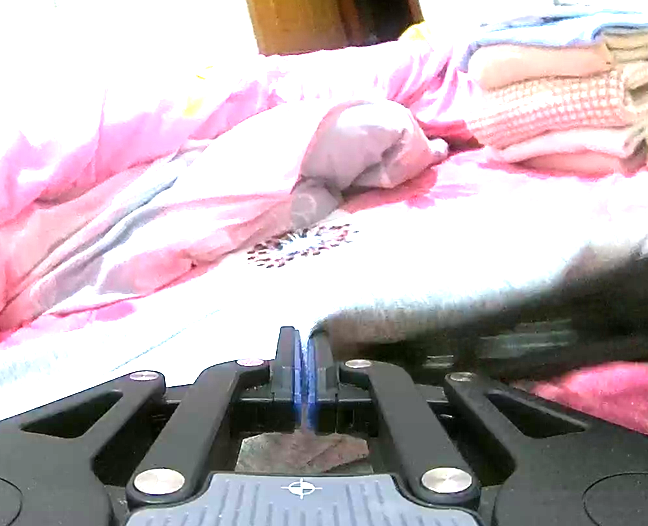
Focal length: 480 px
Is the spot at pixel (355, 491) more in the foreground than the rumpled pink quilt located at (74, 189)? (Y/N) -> Y
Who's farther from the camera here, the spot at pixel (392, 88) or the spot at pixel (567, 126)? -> spot at pixel (392, 88)
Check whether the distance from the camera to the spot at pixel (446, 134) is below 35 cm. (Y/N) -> N
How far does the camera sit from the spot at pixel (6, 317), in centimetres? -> 46.6
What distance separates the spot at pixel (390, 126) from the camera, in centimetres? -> 60.6
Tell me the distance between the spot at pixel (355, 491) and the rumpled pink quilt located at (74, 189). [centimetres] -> 54.8
